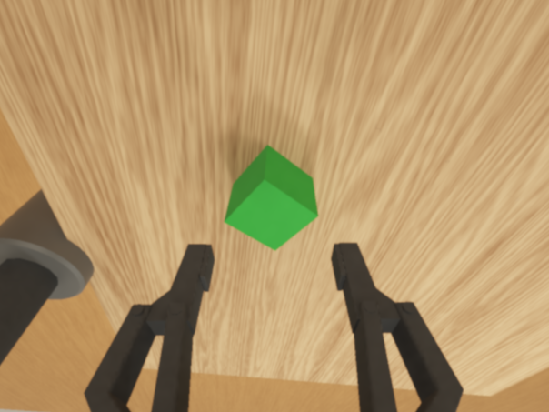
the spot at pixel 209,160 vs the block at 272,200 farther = the spot at pixel 209,160
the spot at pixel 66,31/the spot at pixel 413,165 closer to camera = the spot at pixel 66,31
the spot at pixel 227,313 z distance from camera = 0.326 metres
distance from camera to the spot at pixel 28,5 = 0.139 metres
